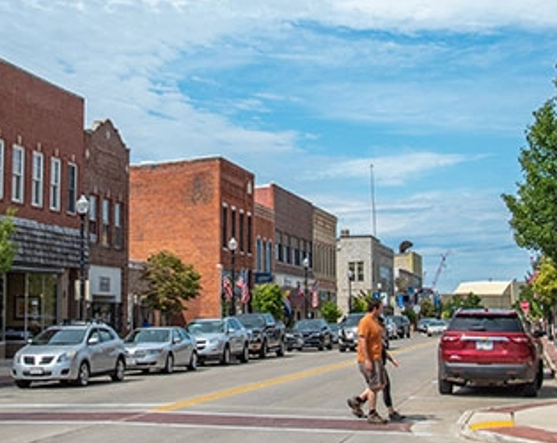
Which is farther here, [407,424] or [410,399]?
[410,399]

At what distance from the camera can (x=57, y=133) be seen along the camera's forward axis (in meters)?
39.8

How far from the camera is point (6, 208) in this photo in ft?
116

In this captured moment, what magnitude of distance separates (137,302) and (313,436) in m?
35.7

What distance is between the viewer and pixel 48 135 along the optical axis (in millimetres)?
39224

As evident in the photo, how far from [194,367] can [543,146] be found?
11.6 meters

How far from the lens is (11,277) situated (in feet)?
124

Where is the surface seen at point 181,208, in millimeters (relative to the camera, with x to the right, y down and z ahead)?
(-5404, -737, 61644)

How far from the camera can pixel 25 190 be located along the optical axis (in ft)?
123

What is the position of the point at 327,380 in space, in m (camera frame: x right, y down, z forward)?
(1.16, 3.84, 27.43)

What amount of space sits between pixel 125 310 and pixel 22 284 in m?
9.63

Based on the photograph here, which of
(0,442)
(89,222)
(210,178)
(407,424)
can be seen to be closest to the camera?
(0,442)

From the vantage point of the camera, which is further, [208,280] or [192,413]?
[208,280]

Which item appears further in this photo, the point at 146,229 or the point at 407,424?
the point at 146,229

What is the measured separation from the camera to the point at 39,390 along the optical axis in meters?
24.1

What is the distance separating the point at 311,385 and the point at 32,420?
9.47 metres

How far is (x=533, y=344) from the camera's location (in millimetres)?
22493

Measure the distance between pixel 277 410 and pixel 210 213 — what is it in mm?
42022

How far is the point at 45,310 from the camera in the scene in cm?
4003

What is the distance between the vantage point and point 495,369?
854 inches

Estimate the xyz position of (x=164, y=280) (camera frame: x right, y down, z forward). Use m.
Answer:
(-5.24, 2.72, 50.61)

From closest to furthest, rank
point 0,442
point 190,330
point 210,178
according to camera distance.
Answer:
point 0,442 < point 190,330 < point 210,178

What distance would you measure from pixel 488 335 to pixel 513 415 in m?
4.15
